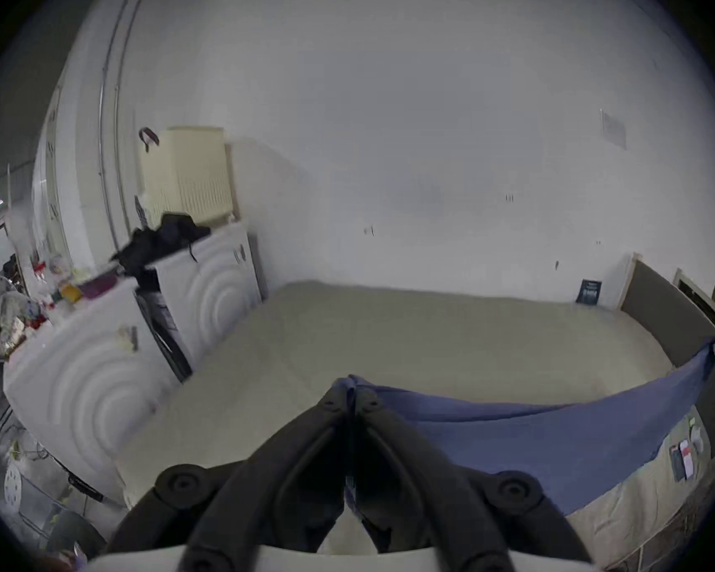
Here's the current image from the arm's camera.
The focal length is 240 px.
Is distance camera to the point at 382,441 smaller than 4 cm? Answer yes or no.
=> no
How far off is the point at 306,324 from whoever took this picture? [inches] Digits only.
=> 31
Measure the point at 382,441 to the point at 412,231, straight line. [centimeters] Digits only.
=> 105
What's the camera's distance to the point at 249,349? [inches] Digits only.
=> 26
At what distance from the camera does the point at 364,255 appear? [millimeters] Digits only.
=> 1149
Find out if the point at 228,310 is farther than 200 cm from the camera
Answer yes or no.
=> no
